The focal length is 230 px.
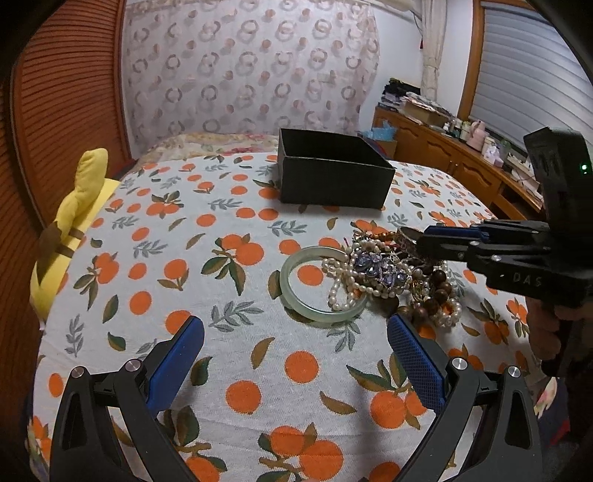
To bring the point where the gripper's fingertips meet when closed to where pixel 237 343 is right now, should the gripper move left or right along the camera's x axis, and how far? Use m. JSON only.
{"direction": "left", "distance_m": 0.038}

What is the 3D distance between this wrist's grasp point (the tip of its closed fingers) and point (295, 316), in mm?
28

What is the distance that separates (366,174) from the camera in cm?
23.4

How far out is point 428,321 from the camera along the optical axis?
0.160 m

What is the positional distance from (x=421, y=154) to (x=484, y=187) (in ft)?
2.129

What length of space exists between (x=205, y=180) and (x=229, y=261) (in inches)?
6.26

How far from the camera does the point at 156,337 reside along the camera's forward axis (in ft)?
0.419

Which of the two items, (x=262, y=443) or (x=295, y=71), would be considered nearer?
(x=262, y=443)

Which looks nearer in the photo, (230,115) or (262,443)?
(262,443)

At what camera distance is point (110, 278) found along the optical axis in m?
0.153

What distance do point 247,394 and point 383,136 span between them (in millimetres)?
2106

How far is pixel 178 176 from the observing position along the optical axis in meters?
0.289

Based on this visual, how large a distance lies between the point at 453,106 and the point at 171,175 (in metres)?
2.278

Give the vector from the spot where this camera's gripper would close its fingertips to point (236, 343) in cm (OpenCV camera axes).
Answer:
(-3.9, 2.4, 0.5)

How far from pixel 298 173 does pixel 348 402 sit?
0.682 feet

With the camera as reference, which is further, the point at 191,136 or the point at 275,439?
the point at 191,136

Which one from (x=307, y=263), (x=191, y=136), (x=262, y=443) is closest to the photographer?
(x=262, y=443)

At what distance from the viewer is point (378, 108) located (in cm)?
188.7

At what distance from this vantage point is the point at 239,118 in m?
1.767

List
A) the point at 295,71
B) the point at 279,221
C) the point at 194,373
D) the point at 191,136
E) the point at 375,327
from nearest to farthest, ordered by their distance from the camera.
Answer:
the point at 194,373
the point at 375,327
the point at 279,221
the point at 191,136
the point at 295,71

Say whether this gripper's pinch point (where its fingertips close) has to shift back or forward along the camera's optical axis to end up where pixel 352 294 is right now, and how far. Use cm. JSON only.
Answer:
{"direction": "forward", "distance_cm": 3.9}

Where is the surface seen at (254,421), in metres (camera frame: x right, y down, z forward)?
(-0.024, 0.095, 0.101)

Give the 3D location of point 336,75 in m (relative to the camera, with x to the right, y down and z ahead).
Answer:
(0.366, -1.630, 1.614)

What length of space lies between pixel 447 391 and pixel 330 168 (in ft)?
0.718

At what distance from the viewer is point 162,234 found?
199mm

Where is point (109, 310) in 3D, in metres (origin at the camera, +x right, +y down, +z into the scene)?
(-0.150, 0.046, 0.132)

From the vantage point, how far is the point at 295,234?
21.9cm
